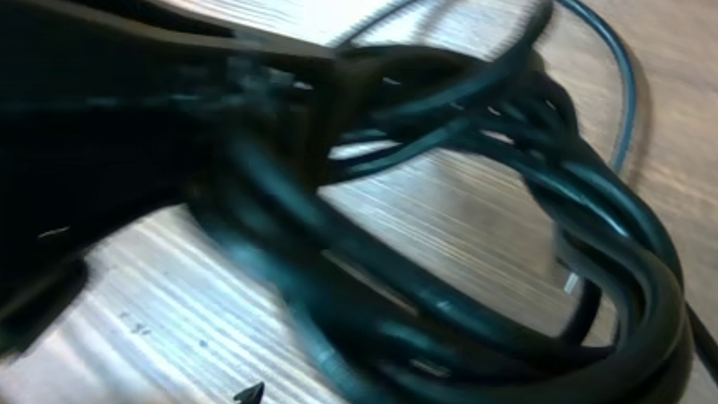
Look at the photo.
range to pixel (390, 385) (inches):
3
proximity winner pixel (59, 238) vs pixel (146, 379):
pixel (59, 238)
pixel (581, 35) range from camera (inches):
10
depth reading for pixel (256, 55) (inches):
4
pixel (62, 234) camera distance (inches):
4
